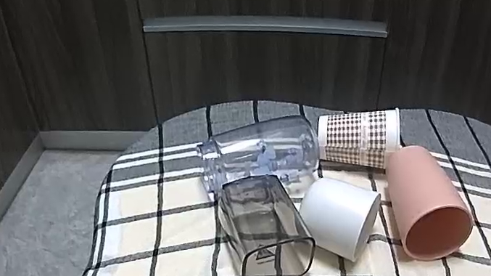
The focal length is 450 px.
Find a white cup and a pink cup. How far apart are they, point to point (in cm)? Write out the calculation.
White cup: pixel (339, 214), depth: about 38.3 cm
Pink cup: pixel (431, 205), depth: about 36.0 cm
Difference in the image plane: about 8.6 cm
Depth difference = 38.3 - 36.0 = 2.3 cm
Straight-line distance = sqrt(difference in the image plane^2 + depth difference^2) = sqrt(8.6^2 + 2.3^2) = 8.9 cm
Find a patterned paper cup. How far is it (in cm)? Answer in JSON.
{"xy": [360, 136], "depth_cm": 46.7}
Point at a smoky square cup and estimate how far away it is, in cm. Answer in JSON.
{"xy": [265, 232], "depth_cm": 42.5}
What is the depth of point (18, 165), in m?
1.267
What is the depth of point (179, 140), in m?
0.579
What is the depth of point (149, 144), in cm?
58.0
